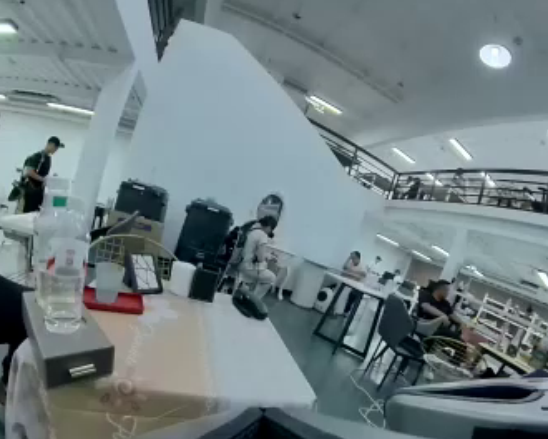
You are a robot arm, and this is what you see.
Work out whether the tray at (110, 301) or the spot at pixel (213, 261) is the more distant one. spot at pixel (213, 261)
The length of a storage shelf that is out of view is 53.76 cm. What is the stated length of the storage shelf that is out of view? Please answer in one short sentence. The stated length of the storage shelf is 53.76 cm.
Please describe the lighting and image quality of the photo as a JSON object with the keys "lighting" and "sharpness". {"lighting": "bright indoor ceiling lights", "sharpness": "somewhat soft"}
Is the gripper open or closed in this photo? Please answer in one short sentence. It cannot be determined with certainty, as only a dark shape at the bottom edge is visible and no jaws can be clearly made out.
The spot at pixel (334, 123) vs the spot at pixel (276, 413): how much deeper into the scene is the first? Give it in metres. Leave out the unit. 5.82
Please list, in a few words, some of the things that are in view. Bottle, cup, table, black cases, chairs, people, railing, ceiling lights.
